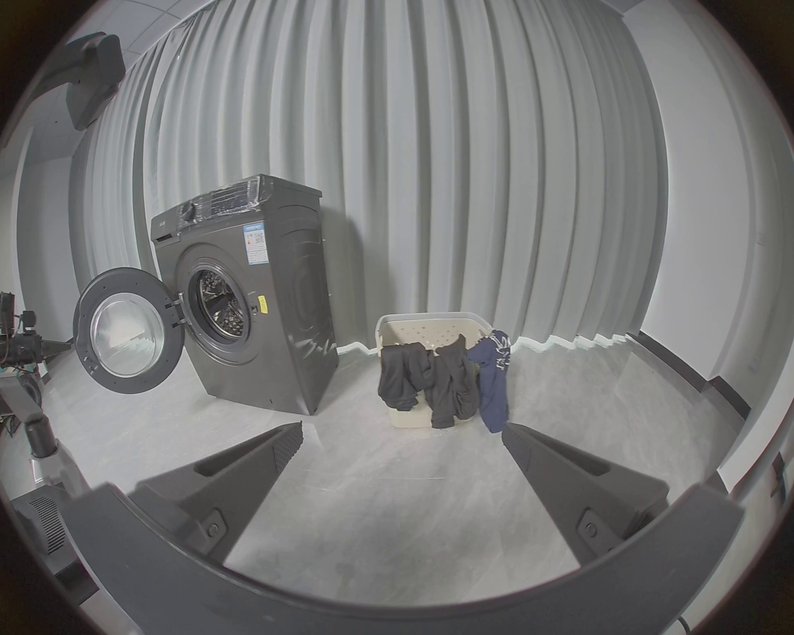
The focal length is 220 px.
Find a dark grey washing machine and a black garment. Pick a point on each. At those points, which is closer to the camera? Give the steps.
Dark grey washing machine: at (241, 261), depth ≈ 51.9 cm
Black garment: at (453, 395), depth ≈ 58.7 cm
Comparison: 51.9 < 58.7
Closer to the camera: dark grey washing machine
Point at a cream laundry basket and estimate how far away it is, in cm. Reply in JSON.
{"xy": [434, 329], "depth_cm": 82.8}
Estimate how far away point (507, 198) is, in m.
0.900
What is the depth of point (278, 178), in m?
0.502
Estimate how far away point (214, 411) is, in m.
0.730
